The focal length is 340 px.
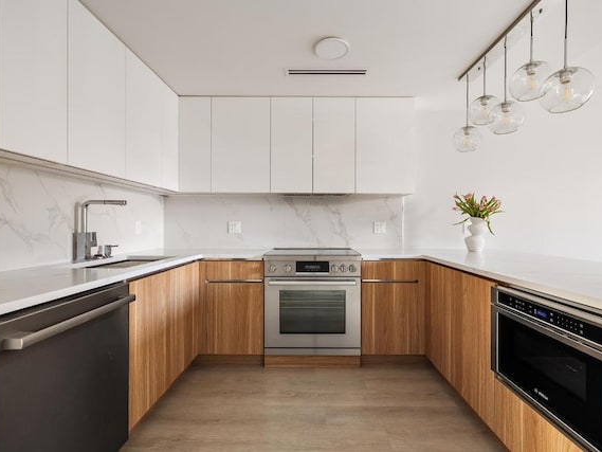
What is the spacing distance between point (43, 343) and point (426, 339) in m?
2.36

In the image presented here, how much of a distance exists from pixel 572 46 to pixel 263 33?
6.10 ft

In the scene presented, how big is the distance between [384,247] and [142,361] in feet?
7.29

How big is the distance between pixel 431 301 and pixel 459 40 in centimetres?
172

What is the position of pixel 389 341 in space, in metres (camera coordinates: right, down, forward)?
(0.68, 0.88, 2.63)

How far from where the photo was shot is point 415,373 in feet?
8.27

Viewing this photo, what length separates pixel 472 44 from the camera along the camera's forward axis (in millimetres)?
2046

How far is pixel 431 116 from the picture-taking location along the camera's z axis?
128 inches

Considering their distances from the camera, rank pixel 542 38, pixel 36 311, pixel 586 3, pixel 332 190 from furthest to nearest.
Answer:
pixel 332 190 > pixel 542 38 > pixel 586 3 > pixel 36 311

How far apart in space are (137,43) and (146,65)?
0.29 metres

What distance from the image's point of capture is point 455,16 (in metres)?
1.78

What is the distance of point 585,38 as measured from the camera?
1.96 m

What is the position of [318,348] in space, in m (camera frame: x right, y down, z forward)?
(0.14, 0.93, 2.62)

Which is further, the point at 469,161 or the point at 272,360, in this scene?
the point at 469,161

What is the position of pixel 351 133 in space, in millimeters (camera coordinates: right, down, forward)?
(433, -780, 2912)

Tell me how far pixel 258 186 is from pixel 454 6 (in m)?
1.84

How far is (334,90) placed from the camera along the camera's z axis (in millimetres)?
2766

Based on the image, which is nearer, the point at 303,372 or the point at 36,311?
the point at 36,311

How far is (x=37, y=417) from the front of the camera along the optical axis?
1.09 m

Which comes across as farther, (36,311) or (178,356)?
(178,356)

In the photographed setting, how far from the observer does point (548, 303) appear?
3.99 feet

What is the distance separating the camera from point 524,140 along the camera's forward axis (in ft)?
10.3

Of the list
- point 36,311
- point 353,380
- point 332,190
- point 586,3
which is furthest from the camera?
point 332,190
